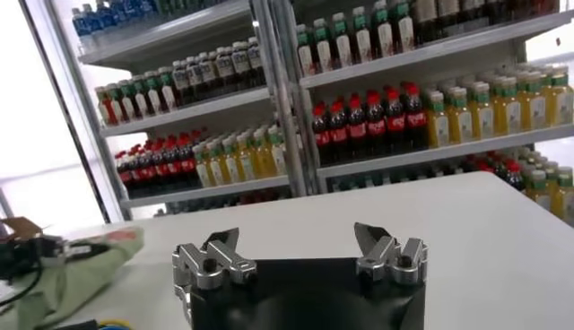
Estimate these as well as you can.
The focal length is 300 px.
Q1. How far back from the lens is the point at (58, 211)?
A1. The range from the camera to the point at (58, 211) is 249.0cm.

Q2. Find the distance between the point at (197, 64) and the point at (58, 211).
A2. The distance from the point at (197, 64) to the point at (58, 211) is 215.5cm.

Q3. I'd like to know which is nearer the camera: the point at (279, 102) or the point at (94, 274).
A3. Between the point at (279, 102) and the point at (94, 274), the lens is nearest to the point at (94, 274).

Q4. Of the point at (388, 47) and the point at (197, 64), which is a longer way from the camera?
A4. Checking the point at (388, 47) against the point at (197, 64), the farther from the camera turns out to be the point at (197, 64).

